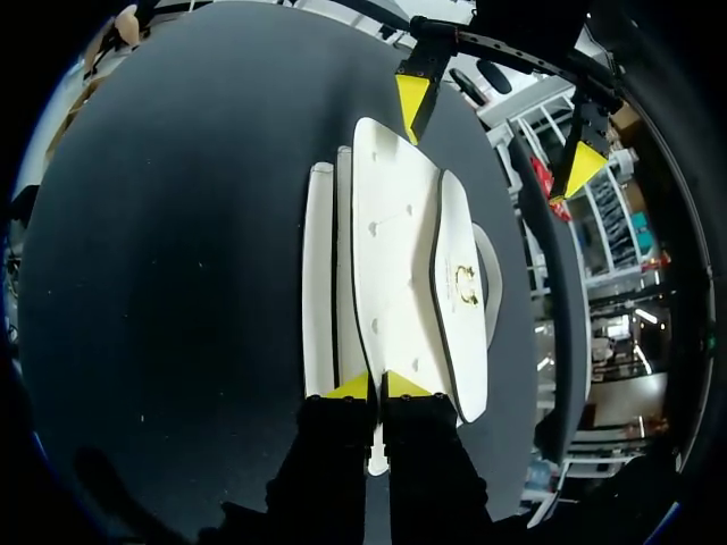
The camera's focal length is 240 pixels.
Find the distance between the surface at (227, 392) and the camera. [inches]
4.2 in
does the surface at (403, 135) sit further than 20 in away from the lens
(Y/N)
N
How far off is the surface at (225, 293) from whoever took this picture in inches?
4.6 in
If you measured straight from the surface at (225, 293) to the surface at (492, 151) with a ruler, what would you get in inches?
22.8 in
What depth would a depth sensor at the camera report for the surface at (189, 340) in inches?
3.9 in
